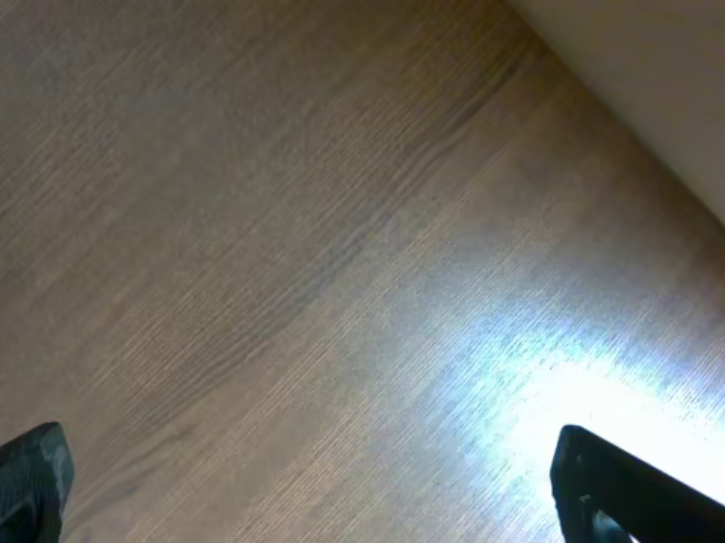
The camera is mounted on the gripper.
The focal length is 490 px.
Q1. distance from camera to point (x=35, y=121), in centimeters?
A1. 29.5

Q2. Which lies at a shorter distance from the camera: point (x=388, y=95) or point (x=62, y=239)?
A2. point (x=62, y=239)

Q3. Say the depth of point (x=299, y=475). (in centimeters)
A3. 33.3

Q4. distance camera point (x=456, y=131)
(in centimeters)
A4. 35.8

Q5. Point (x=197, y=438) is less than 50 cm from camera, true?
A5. yep

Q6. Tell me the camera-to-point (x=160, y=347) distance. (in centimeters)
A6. 31.3

